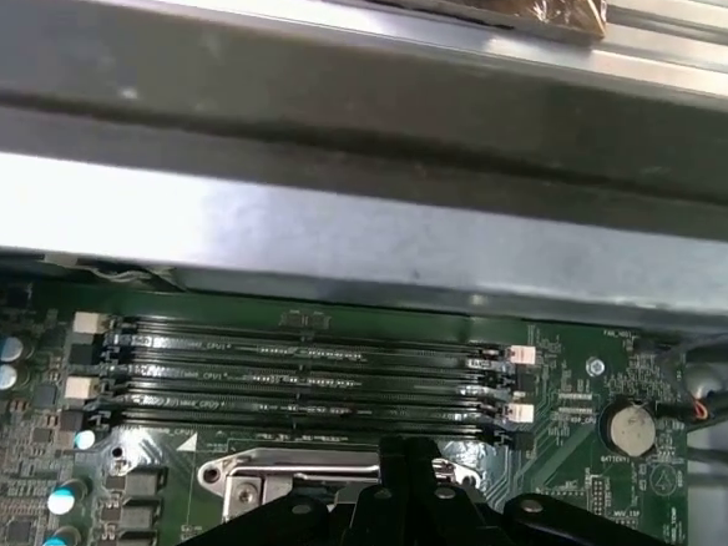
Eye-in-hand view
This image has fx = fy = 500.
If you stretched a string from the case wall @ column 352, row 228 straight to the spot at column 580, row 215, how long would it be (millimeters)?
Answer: Somewhere around 19 mm.
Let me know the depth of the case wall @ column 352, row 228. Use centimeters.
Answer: The case wall @ column 352, row 228 sits about 3.8 cm away.
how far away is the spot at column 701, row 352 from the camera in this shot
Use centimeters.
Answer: 22.3 cm or so.
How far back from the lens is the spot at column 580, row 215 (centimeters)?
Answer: Somewhere near 4.1 cm.
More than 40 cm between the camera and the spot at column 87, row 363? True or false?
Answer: false
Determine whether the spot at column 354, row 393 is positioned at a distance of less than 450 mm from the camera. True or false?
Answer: true
